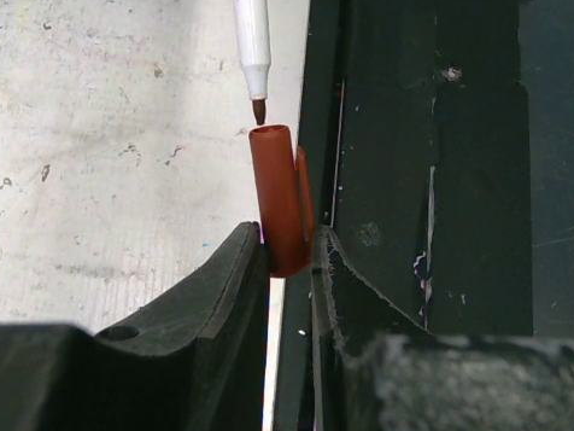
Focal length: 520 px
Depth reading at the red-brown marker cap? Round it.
5 in
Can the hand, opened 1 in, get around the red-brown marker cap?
Yes
